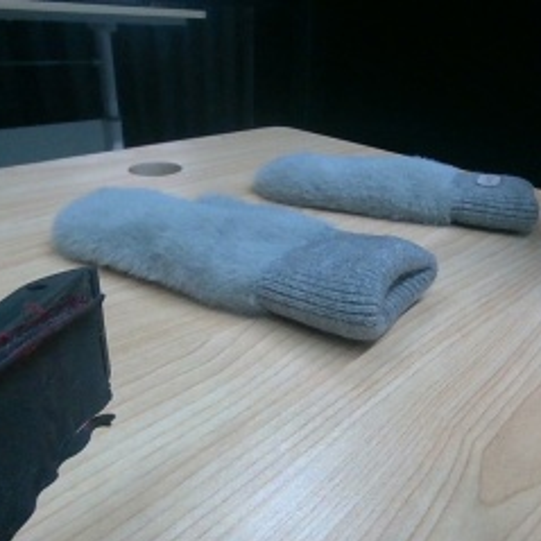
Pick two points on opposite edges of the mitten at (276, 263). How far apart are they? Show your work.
Actual size ~ 21.2 cm
Edges: (62, 210), (418, 299)
Size in the image = sqrt((418 - 62)**2 + (299 - 210)**2) = 367 px
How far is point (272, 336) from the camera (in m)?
0.23
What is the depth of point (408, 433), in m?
0.18
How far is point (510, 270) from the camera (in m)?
0.31
